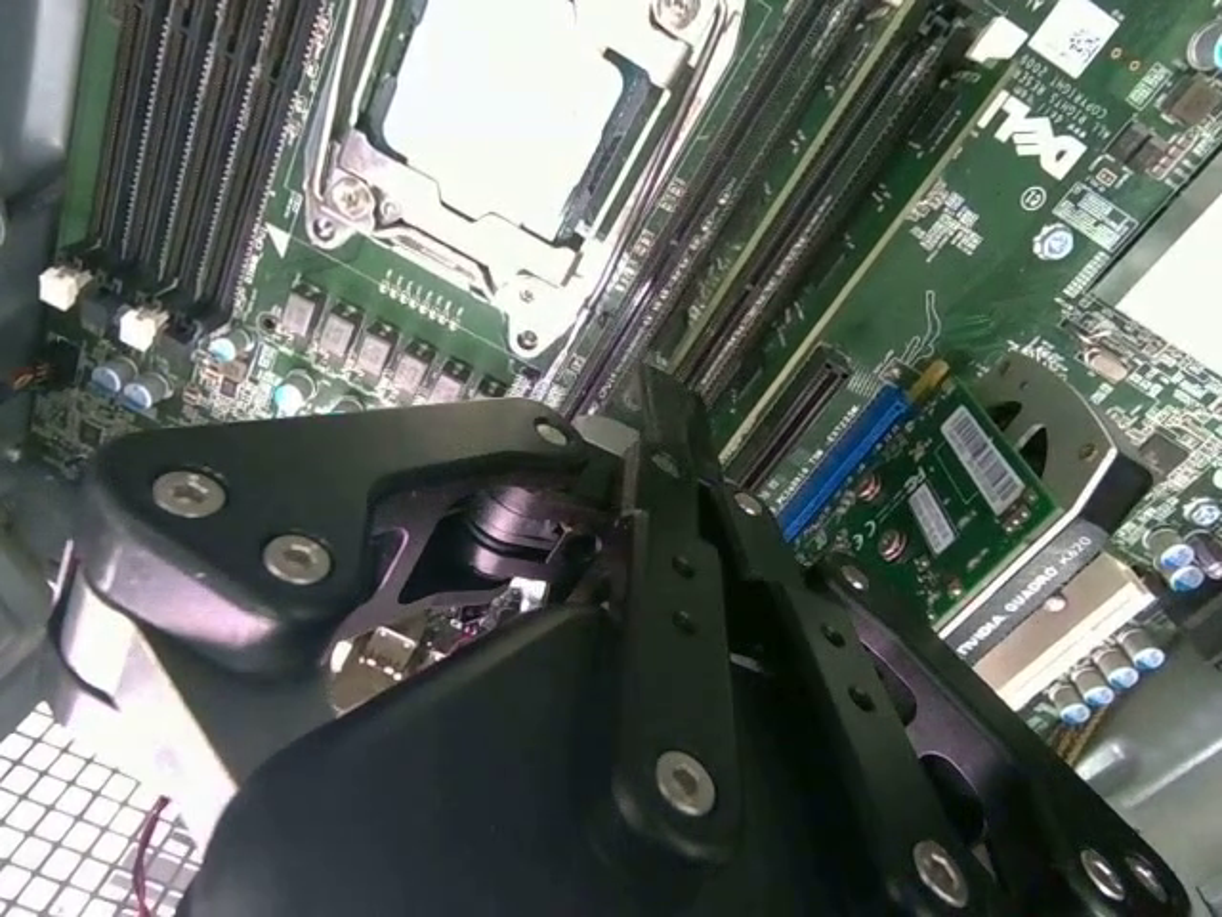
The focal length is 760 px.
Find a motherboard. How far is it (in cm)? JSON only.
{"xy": [871, 218], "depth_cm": 15.6}
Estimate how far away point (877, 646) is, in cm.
11.4
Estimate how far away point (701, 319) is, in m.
0.185
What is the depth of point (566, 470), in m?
0.120
